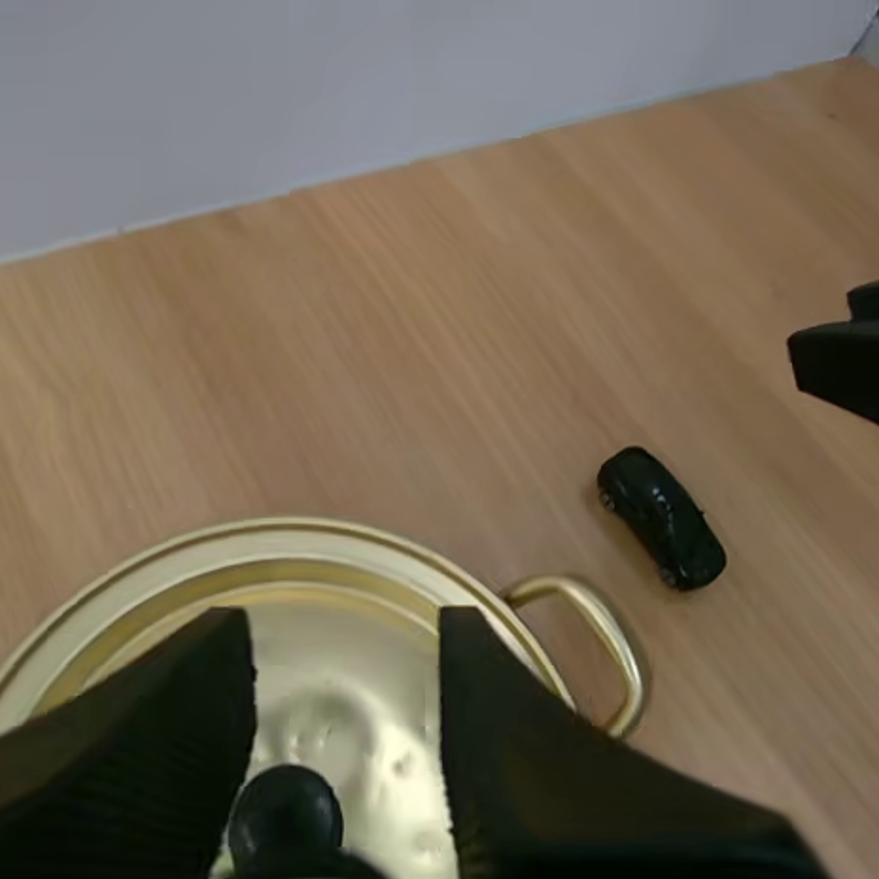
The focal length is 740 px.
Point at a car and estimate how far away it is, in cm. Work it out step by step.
Location: (660, 517)
Edges: (613, 458), (712, 582)
Size in the image = sqrt((712 - 613)^2 + (582 - 458)^2) = 159 px
Physical size ≈ 6.7 cm
Distance = focal length * physical size / size in the image = 740 * 6.7 / 159 = 31.2 cm
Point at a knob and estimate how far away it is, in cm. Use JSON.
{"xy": [282, 815], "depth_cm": 17.1}
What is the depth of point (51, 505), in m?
0.30
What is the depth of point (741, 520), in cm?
34.7
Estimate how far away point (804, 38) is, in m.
0.55
